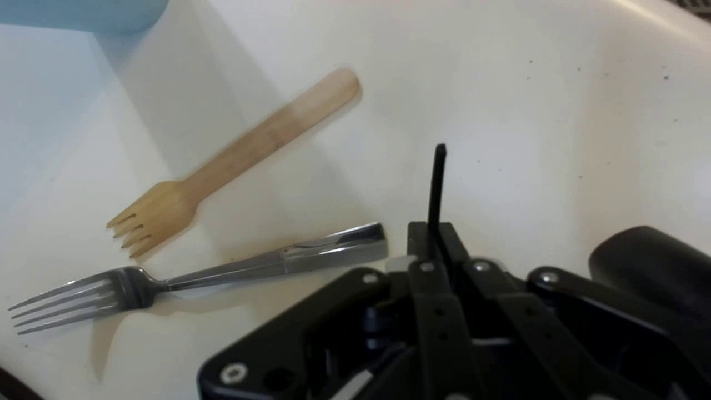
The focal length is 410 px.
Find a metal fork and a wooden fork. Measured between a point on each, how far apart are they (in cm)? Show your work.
Metal fork: pixel (221, 271), depth ≈ 21.5 cm
Wooden fork: pixel (244, 156), depth ≈ 20.6 cm
Gap across the image ≈ 6.2 cm
Depth gap = 21.5 − 20.6 = 0.9 cm
Distance = √(gap across the image² + depth gap²) = √(6.2² + 0.9²) = 6.3 cm
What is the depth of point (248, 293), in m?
0.221
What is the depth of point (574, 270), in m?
0.202
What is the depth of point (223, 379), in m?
0.083
